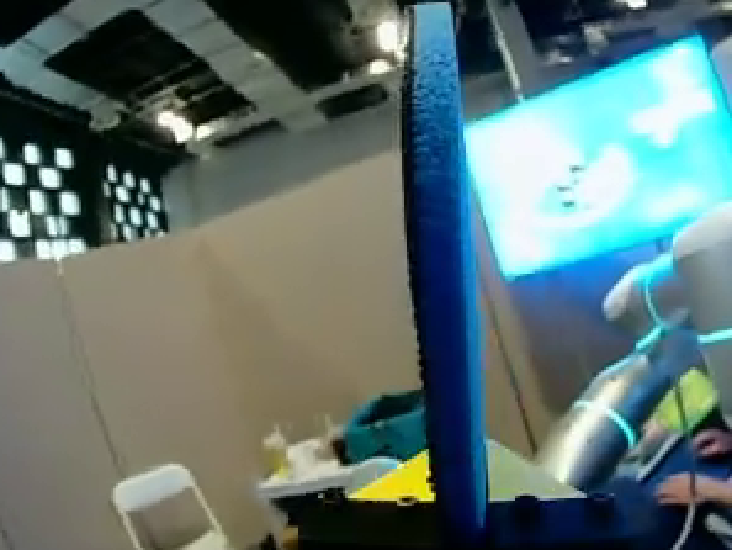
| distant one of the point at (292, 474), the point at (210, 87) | The point at (210, 87). |
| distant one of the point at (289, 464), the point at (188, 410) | The point at (188, 410). |
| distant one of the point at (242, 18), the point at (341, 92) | The point at (341, 92). |
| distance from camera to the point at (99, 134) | 6.80 metres. |
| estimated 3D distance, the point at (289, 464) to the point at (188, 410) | 0.88 metres. |
